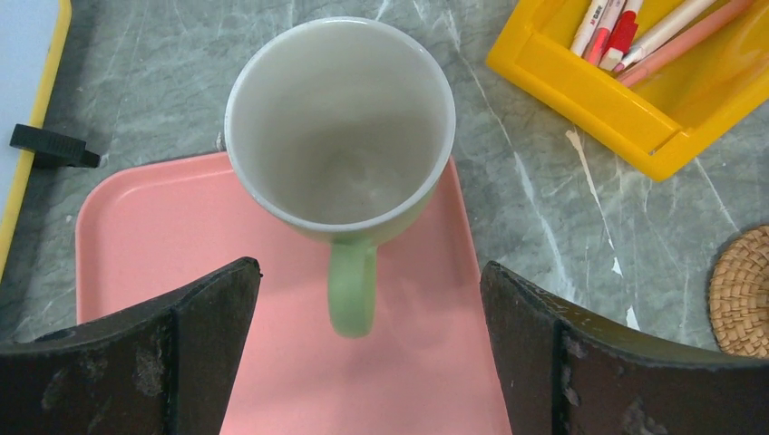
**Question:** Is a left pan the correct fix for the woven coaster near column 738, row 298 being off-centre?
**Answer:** no

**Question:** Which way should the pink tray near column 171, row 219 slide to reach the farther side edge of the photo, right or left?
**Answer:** right

